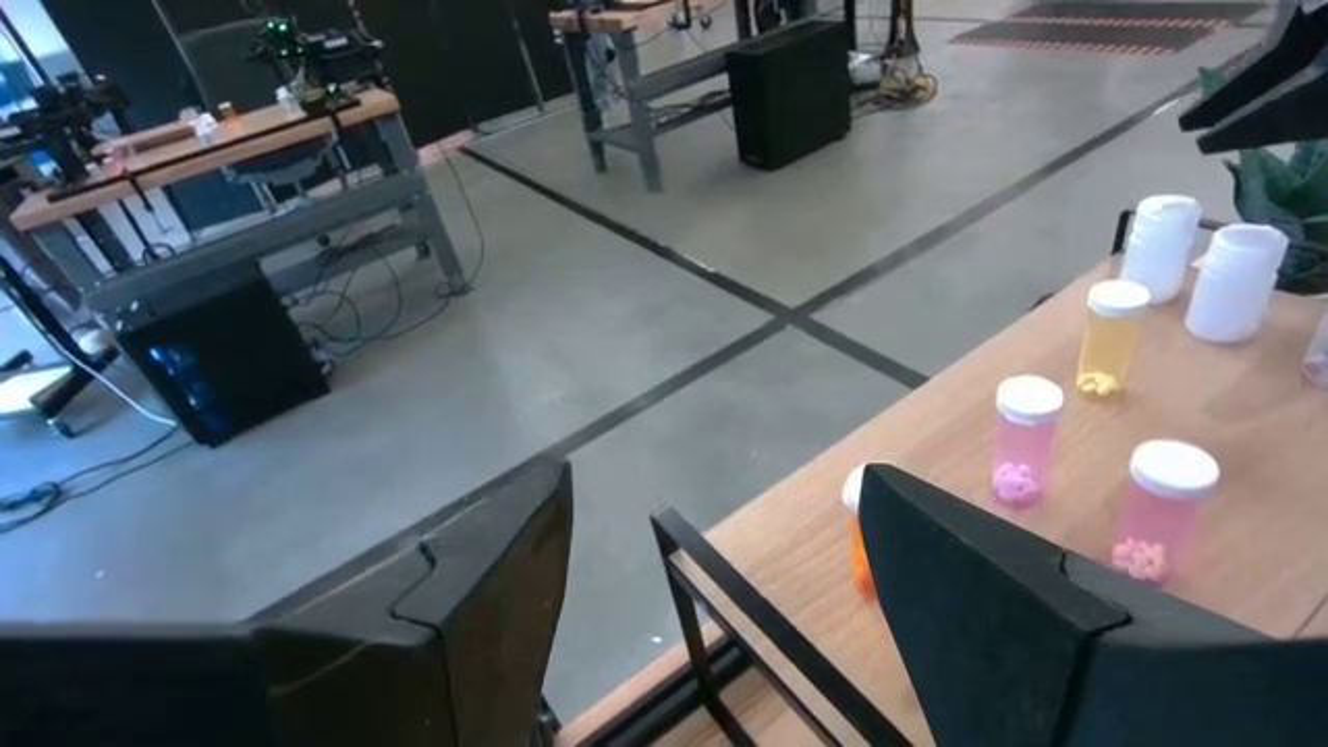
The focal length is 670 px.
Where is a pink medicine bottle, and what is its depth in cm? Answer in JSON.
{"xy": [1030, 397], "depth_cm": 29.5}
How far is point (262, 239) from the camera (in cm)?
251.8
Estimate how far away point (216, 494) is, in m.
2.132
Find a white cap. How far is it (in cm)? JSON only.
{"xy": [1173, 467], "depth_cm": 24.9}
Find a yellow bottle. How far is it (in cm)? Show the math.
Pixel: (1117, 297)
Edge pixels: (1104, 397), (1121, 280)
Apparent size = √((1121 − 1104)² + (397 − 280)²) = 118 px
Real size ≈ 6.5 cm
Depth = focal length × real size ÷ apparent size = 670 × 6.5 ÷ 118 = 36.9 cm
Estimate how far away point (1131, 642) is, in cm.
5.5
